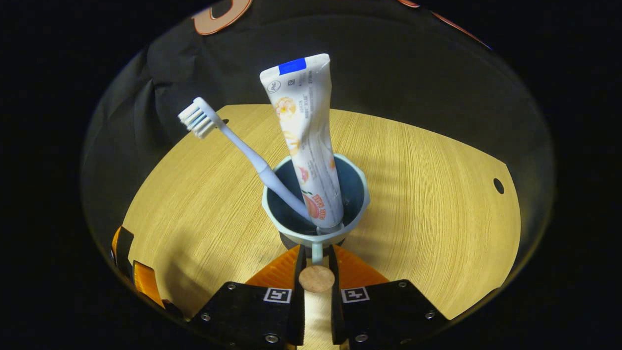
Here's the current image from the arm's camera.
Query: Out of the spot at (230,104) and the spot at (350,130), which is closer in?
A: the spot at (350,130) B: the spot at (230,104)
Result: A
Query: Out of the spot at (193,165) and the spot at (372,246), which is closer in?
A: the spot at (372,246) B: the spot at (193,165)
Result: A
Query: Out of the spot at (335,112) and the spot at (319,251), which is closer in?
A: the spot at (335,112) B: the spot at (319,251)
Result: B
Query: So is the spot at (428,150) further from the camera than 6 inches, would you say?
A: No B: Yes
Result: B
